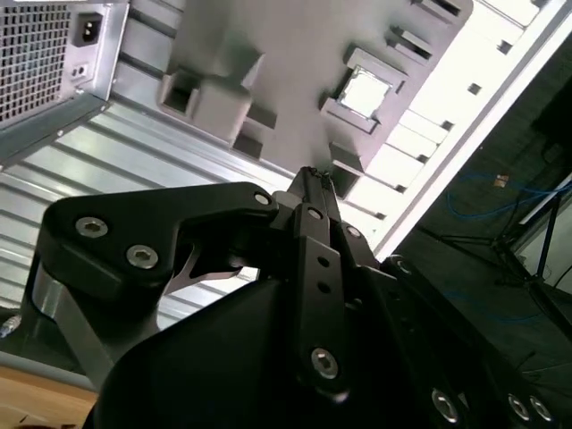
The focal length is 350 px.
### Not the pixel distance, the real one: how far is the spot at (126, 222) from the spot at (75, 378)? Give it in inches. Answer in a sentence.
The distance from the spot at (126, 222) to the spot at (75, 378) is 41 inches.

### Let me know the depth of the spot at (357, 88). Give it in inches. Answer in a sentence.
The spot at (357, 88) lies at roughly 12 inches from the camera.

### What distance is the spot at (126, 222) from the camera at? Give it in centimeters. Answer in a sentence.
Relative to the camera, the spot at (126, 222) sits at a depth of 8 centimeters.

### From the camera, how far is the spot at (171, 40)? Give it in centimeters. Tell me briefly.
The spot at (171, 40) is at a depth of 32 centimeters.

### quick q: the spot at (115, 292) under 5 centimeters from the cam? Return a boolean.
False

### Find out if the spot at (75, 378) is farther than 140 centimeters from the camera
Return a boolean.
False

